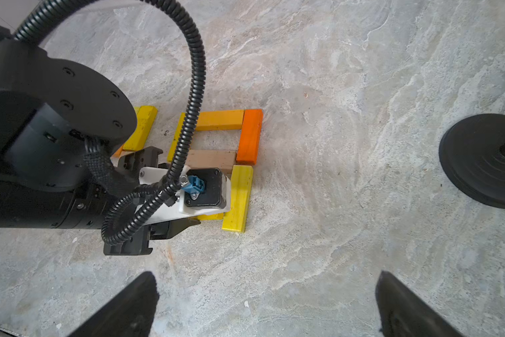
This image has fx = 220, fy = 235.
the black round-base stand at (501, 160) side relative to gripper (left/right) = right
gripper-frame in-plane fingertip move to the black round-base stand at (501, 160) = right: 28.0 centimeters and down: 3.6 centimeters
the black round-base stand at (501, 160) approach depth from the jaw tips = 17.2 centimeters
